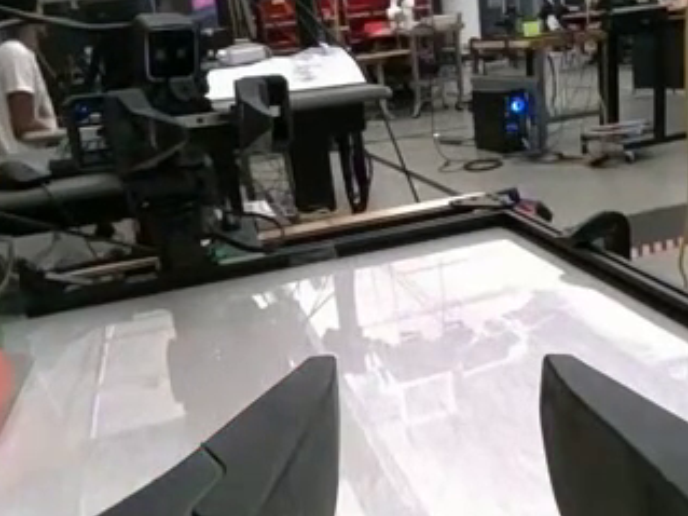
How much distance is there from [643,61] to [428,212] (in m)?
4.491

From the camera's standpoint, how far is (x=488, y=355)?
1.726 feet

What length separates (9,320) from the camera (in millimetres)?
640

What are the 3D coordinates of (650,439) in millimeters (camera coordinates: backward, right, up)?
(-74, 33, -20)

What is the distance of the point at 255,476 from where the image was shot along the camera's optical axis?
0.068 m

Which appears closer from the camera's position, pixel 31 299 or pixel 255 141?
pixel 255 141

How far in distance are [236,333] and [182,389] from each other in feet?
0.321

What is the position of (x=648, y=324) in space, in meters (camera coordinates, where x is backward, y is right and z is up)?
(-0.540, 0.240, -0.053)

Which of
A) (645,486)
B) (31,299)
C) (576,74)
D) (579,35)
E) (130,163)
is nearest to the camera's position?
(645,486)

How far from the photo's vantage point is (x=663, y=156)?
442.7 cm

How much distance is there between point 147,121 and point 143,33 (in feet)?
0.297

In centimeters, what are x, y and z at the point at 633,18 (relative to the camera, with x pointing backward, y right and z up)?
(-434.7, 182.1, 150.5)

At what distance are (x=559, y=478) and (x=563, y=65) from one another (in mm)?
5532

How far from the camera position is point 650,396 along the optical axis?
44.2 cm

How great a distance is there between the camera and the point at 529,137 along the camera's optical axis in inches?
191.04

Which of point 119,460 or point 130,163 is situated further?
point 130,163

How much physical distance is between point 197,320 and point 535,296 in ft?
1.027

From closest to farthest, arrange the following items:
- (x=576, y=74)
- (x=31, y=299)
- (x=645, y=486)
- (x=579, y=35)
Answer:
1. (x=645, y=486)
2. (x=31, y=299)
3. (x=579, y=35)
4. (x=576, y=74)

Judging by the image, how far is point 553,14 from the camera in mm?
4718

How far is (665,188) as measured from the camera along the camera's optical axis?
12.056ft

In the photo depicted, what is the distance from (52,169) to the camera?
1.117 meters

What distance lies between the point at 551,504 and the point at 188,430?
0.242 meters

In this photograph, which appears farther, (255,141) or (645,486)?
(255,141)
